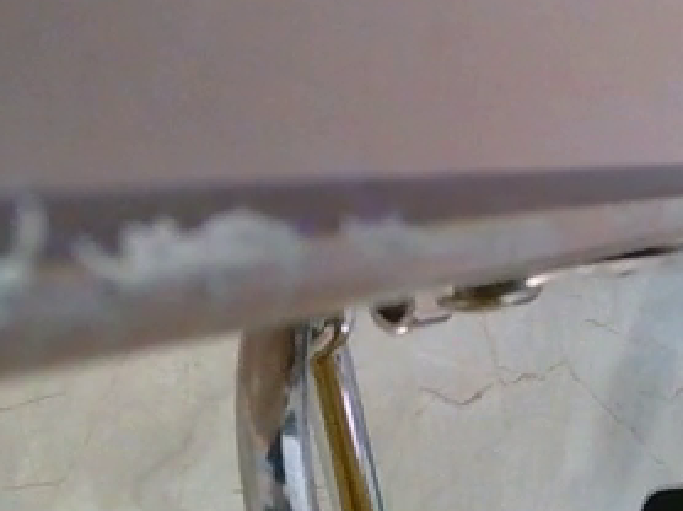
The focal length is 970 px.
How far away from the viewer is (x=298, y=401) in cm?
6.9

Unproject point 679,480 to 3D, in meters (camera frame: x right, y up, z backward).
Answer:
(0.119, -0.079, -0.328)

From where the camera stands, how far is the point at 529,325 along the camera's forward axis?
0.760ft

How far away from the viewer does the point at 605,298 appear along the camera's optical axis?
0.268 metres

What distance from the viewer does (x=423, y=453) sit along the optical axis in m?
0.196

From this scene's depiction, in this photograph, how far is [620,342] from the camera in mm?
278

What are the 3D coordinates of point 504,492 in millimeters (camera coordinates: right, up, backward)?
(39, -56, -224)

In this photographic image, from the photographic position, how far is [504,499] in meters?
0.224

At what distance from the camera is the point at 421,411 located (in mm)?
194

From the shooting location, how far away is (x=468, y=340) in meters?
0.208

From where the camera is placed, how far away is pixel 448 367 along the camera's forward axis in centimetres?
20.3
